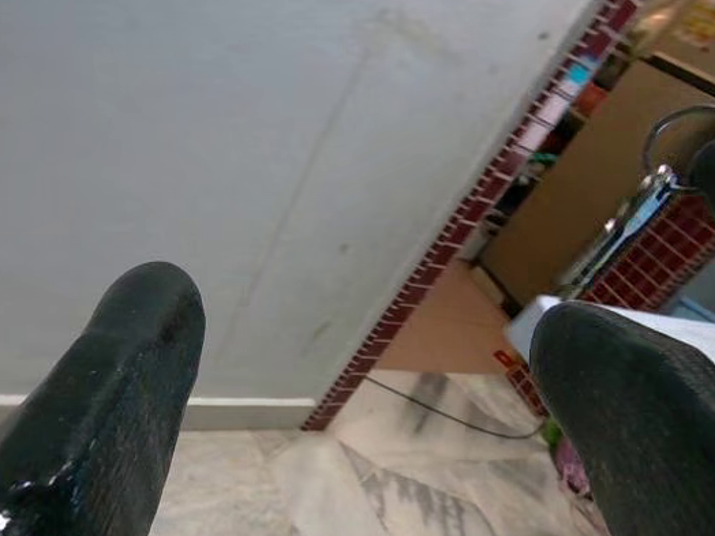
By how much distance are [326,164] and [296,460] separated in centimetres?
64.1

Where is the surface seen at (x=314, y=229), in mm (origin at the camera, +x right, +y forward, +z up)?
(-72, 896, 62)

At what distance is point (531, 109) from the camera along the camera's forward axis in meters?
0.87

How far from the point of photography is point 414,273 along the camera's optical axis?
1020 mm

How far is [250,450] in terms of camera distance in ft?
3.58

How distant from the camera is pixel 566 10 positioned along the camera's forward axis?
850mm

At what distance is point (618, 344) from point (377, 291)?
98.5cm

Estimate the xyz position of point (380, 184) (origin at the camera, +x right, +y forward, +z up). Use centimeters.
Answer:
(3.4, 90.1, 13.5)

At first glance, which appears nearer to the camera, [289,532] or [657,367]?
[657,367]

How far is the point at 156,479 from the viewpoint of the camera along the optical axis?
0.07m

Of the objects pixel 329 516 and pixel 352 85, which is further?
pixel 329 516

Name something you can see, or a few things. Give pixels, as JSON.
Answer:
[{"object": "held key ring", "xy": [659, 161]}]

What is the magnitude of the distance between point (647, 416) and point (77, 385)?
0.07 m

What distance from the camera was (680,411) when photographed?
0.226ft

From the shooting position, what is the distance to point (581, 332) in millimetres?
93

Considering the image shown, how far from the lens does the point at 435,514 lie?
1207 millimetres

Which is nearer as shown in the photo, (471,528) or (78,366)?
(78,366)

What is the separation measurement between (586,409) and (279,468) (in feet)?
3.59
